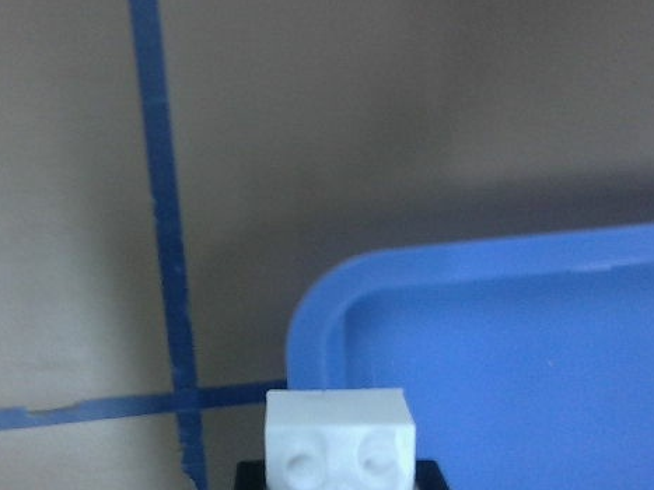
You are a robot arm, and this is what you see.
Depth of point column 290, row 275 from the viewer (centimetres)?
24.3 cm
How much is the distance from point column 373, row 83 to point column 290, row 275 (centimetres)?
7.5 cm
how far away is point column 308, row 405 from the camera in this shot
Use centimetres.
14.8 cm
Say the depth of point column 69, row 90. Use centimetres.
22.1 cm
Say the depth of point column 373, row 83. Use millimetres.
232 mm
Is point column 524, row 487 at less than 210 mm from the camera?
No
